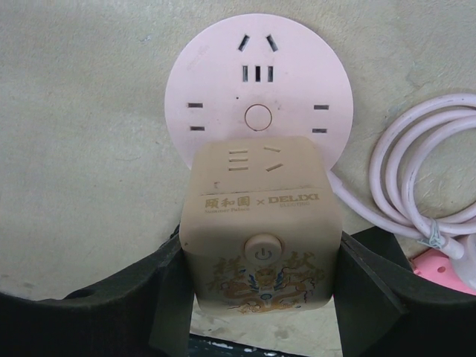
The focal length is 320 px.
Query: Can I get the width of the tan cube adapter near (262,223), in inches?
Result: 2.1 in.
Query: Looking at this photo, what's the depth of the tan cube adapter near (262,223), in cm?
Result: 10.6 cm.
